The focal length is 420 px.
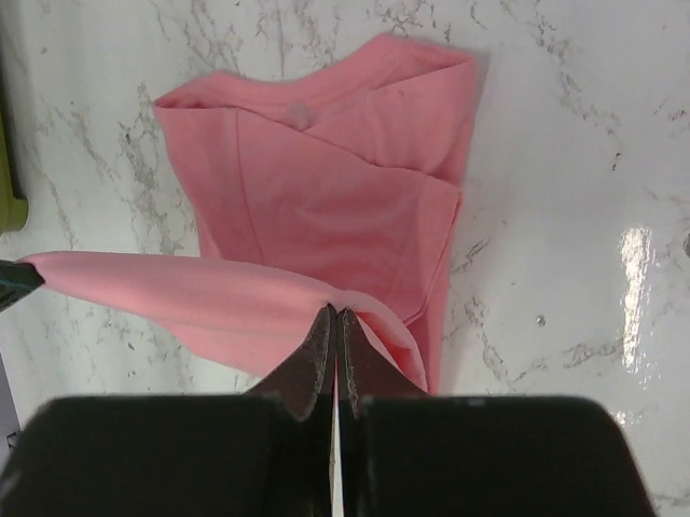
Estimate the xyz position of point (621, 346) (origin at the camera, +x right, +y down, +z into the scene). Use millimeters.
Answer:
(152, 47, 228)

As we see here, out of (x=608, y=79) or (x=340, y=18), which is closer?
(x=608, y=79)

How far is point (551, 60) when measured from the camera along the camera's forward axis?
0.214 meters

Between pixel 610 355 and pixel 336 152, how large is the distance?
0.203m

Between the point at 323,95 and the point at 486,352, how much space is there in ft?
0.649

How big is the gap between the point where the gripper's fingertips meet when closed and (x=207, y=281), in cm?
8.0

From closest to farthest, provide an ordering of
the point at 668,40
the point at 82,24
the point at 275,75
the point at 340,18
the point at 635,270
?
1. the point at 668,40
2. the point at 635,270
3. the point at 340,18
4. the point at 275,75
5. the point at 82,24

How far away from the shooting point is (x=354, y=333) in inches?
4.65

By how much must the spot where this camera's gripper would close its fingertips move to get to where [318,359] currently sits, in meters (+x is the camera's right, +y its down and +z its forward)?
(-0.004, 0.002, -0.051)

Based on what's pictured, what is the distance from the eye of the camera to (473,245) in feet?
0.837

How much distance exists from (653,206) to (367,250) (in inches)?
6.27

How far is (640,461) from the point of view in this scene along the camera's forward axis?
23.6 cm

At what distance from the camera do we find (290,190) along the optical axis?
304 millimetres

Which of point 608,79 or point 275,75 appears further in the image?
point 275,75

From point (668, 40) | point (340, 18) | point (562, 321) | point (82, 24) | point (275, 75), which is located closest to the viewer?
point (668, 40)

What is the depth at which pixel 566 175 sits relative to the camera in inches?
8.76

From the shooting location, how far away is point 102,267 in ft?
0.720

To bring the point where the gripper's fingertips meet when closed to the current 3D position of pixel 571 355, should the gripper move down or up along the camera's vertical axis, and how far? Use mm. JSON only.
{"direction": "down", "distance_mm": 35}

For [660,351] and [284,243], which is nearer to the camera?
[660,351]

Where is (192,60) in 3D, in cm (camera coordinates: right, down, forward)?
(-11.9, -15.7, 33.0)

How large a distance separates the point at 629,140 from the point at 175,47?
325mm

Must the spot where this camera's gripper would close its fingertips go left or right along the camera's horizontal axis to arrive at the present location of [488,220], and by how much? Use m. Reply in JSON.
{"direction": "right", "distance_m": 0.088}

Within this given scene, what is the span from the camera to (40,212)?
0.496 m

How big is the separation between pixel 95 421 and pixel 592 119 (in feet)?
0.804

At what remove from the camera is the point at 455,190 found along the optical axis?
24.9 centimetres

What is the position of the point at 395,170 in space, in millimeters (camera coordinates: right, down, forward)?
(33, -56, 264)
